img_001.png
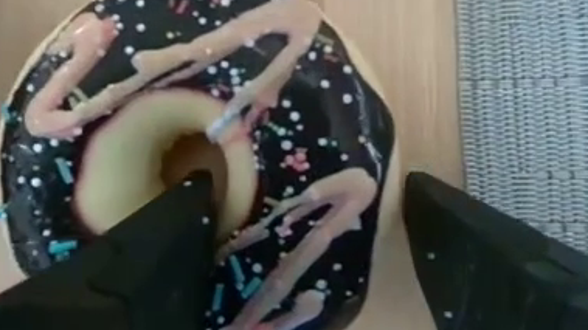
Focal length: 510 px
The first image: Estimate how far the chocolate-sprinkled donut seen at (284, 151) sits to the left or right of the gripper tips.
left 0.7 cm
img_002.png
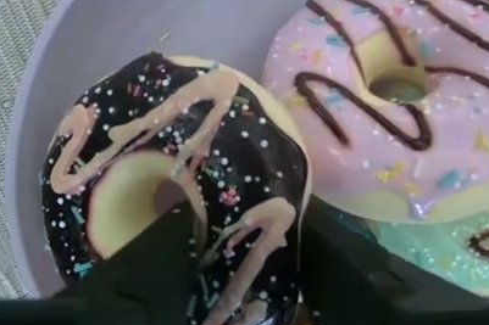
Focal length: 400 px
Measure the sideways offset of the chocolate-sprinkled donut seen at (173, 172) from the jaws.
left 1.9 cm
